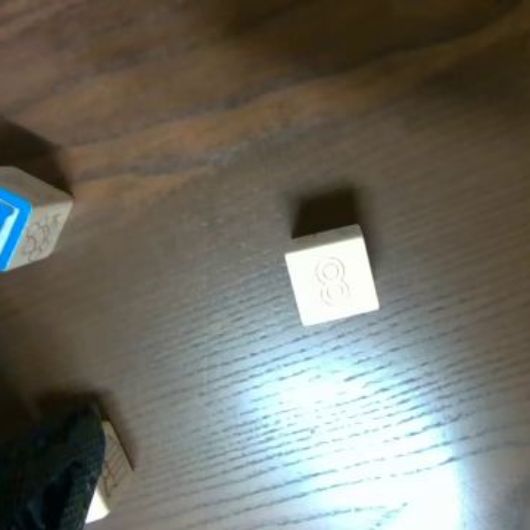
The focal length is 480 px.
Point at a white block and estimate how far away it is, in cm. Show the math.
Location: (326, 258)
Edge pixels: (293, 285), (370, 266)
Size in pixels = √((370 − 293)² + (285 − 266)²) = 79 px
Actual size ≈ 3.0 cm
Distance = focal length × actual size / size in pixels = 480 × 3.0 / 79 = 18.2 cm
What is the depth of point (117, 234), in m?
0.208
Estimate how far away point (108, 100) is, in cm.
19.7
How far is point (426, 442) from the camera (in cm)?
22.7
